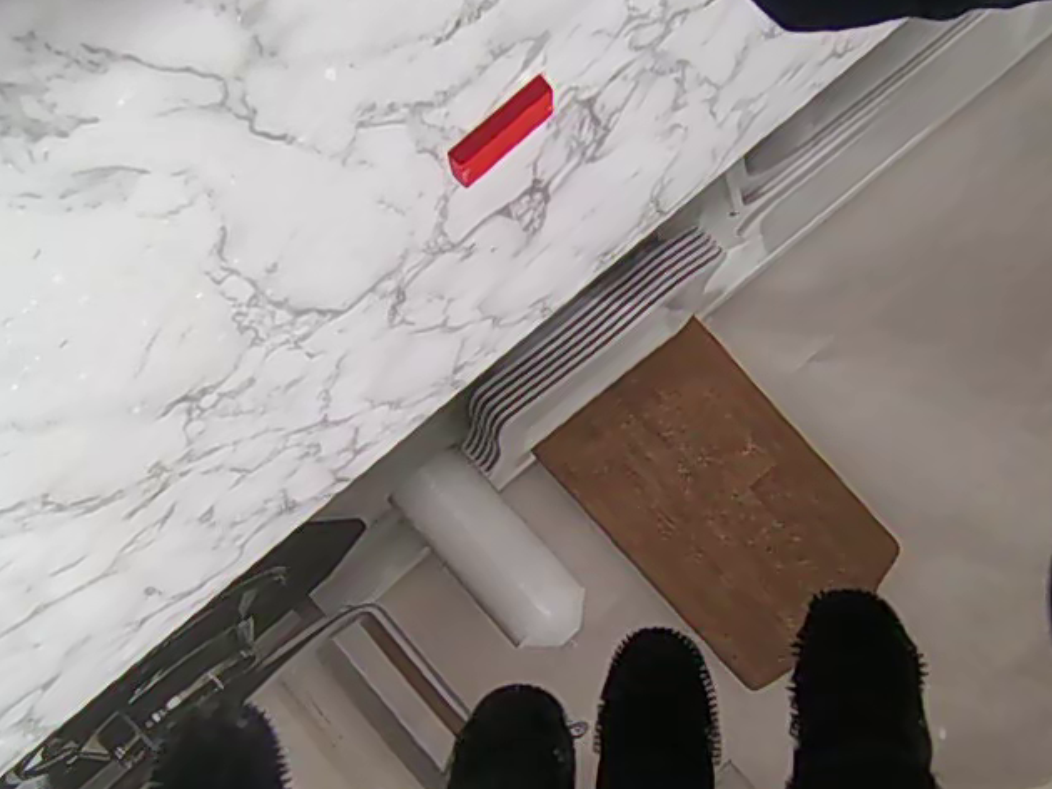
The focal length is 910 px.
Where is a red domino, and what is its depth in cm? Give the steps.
Position in the image: (525, 111)
Edges: (455, 172), (551, 87)
Size in the image = sqrt((551 - 455)**2 + (172 - 87)**2) = 128 px
Actual size ~ 4.5 cm
Distance from the camera = focal length * actual size / size in the image = 910 * 4.5 / 128 = 32.0 cm
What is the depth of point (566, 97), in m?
0.354
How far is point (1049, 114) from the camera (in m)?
0.758
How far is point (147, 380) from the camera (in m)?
0.285
